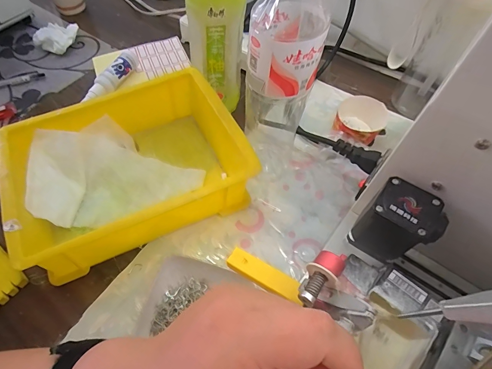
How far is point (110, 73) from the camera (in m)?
0.47
